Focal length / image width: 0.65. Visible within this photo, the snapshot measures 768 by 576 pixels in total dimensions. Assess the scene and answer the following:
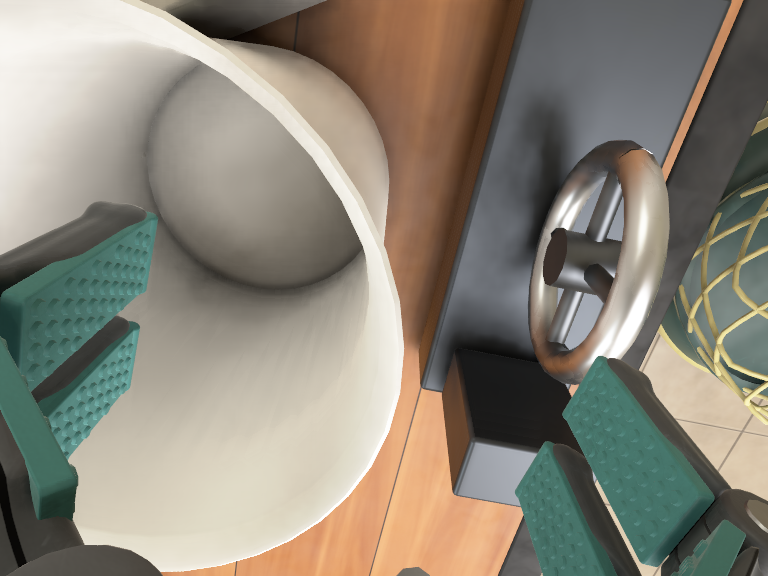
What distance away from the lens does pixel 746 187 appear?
0.85 metres

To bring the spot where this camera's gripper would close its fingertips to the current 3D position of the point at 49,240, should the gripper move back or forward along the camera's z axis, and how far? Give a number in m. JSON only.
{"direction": "back", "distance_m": 0.043}

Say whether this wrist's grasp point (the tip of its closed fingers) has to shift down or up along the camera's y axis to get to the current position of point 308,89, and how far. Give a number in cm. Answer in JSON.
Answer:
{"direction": "up", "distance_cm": 10.0}

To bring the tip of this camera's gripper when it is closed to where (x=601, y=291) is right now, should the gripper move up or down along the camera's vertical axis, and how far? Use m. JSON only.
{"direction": "up", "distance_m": 0.020}

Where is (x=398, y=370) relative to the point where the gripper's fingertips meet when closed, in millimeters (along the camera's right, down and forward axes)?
(10, 1, 7)

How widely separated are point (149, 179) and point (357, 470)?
10.62 inches

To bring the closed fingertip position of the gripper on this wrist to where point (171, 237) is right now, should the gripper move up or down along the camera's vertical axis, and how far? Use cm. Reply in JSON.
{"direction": "up", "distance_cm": 5.7}

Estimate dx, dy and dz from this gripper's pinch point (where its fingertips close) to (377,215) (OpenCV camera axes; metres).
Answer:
(0.004, -0.051, 0.070)

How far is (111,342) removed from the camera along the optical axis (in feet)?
0.39

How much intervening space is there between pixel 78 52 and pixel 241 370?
16.2 centimetres

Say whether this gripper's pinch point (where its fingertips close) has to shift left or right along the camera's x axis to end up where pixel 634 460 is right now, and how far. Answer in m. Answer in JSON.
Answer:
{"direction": "right", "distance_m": 0.059}

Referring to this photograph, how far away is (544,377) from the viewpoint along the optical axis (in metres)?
0.32

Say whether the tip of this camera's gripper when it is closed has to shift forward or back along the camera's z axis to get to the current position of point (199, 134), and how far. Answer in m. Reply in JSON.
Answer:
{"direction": "forward", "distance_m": 0.194}

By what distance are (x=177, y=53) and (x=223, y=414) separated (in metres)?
0.18

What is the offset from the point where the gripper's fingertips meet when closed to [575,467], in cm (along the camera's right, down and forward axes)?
(5.7, 2.6, 0.0)

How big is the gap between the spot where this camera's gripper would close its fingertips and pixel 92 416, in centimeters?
6.3

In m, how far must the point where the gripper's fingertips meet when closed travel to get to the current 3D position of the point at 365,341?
0.04

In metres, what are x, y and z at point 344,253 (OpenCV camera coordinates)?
(-0.028, -0.024, 0.358)

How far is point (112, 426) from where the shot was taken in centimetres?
22.2

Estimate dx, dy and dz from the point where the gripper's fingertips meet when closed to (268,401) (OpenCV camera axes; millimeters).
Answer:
(-48, 32, 107)
